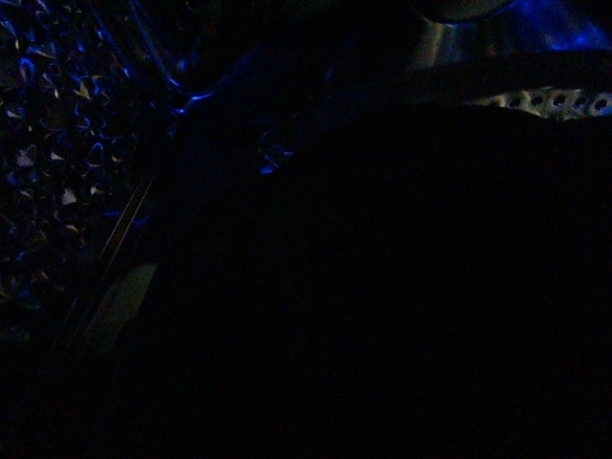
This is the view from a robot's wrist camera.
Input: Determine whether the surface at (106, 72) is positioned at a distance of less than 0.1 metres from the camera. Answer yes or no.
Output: No
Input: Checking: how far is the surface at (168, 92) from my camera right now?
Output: The z-distance from the camera to the surface at (168, 92) is 0.350 metres.
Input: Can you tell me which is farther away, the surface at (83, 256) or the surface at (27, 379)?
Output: When the surface at (83, 256) and the surface at (27, 379) are compared by camera distance, the farther is the surface at (83, 256).
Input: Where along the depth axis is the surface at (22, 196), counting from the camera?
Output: The camera sees the surface at (22, 196) at a depth of 0.220 metres.
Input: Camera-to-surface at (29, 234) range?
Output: The surface at (29, 234) is at a depth of 0.221 metres.
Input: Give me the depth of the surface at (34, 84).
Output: The depth of the surface at (34, 84) is 0.234 metres.
